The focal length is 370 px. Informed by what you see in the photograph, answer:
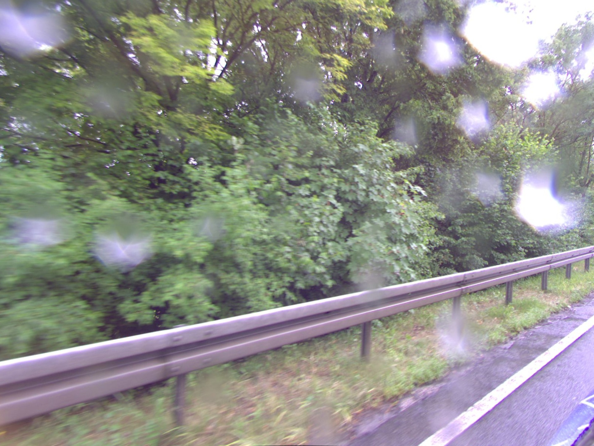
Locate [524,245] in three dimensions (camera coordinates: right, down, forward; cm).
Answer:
(611, 57, 991)

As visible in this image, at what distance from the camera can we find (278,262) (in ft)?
15.1

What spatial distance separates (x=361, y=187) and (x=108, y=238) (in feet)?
12.6

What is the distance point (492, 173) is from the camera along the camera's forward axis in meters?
9.72

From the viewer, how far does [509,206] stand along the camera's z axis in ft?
30.4

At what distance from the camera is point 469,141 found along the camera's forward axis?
434 inches

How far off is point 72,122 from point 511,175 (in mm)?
10397

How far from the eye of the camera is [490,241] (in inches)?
364

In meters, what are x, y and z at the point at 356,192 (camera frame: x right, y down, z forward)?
(0.98, -0.49, 6.12)

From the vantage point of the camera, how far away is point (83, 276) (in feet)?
12.6

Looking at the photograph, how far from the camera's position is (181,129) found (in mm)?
7804

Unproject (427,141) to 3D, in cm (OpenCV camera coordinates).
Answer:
(331, -199, 928)

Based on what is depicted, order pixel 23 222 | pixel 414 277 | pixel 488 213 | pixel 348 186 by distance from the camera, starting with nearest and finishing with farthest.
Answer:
pixel 23 222, pixel 348 186, pixel 414 277, pixel 488 213

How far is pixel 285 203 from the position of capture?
5013mm

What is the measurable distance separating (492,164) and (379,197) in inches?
211

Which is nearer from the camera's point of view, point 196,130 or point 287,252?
point 287,252

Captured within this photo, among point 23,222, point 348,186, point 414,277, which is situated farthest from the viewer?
point 414,277

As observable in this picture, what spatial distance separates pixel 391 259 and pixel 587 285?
4927mm

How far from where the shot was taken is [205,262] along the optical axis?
3.81 meters

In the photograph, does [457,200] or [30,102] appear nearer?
[30,102]

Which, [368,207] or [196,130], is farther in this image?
[196,130]

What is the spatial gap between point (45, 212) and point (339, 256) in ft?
11.2

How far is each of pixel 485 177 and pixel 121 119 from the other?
8.50 meters
